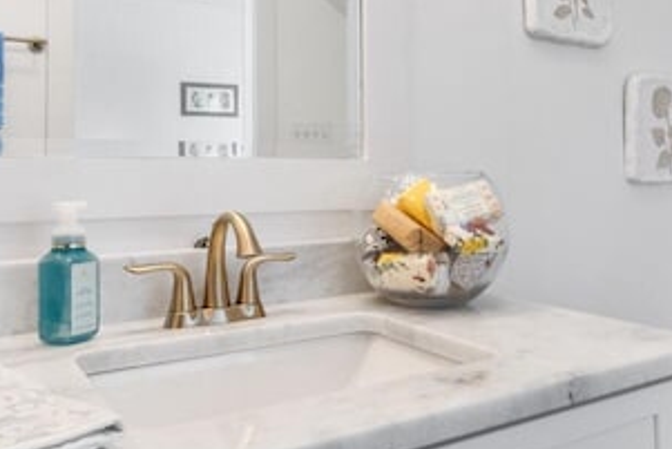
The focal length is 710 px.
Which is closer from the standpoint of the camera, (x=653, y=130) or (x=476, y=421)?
(x=476, y=421)

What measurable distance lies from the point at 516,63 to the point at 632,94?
37 cm

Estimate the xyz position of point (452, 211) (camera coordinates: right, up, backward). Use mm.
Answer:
(178, 23, -1076)

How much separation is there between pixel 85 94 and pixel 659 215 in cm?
136

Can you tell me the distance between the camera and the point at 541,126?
1501 mm

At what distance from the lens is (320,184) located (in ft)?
4.02

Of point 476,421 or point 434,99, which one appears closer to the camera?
point 476,421

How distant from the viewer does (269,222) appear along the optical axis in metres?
1.19

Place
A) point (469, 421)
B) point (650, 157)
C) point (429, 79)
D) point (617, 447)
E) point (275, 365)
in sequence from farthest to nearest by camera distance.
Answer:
point (650, 157), point (429, 79), point (275, 365), point (617, 447), point (469, 421)

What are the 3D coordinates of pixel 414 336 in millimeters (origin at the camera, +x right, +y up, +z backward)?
(112, -154, -1022)

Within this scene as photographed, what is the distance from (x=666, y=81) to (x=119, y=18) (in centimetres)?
130

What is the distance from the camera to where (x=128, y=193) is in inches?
41.8

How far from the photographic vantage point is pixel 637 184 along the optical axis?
5.52 ft

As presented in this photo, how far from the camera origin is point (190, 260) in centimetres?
110

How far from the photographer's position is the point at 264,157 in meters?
1.18

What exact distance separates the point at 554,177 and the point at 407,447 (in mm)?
1003

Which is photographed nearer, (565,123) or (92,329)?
(92,329)

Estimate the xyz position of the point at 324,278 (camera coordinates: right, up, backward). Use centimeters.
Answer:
(-2, -9, -123)

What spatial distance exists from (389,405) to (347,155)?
2.05ft

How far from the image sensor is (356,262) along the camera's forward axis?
4.12 ft

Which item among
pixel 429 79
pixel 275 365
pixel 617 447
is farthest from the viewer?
pixel 429 79

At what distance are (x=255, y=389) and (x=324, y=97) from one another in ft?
1.68

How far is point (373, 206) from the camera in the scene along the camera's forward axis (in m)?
1.27
